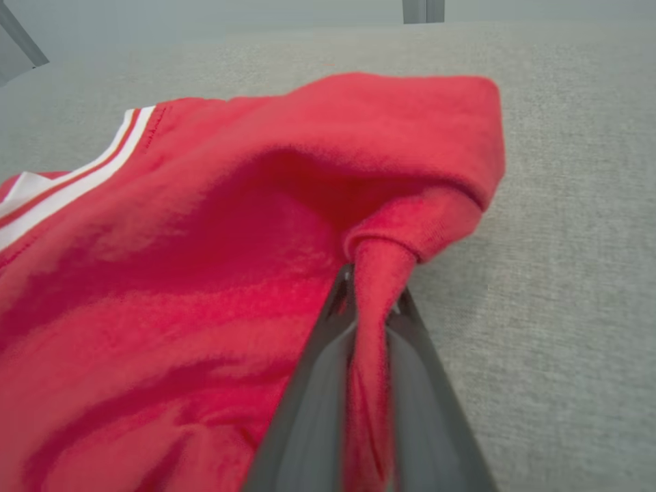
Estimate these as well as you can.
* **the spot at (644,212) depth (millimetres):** 125
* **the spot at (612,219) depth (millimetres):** 127
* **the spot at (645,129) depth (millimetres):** 151
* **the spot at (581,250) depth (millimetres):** 122
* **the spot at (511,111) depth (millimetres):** 179
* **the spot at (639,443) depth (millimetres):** 87
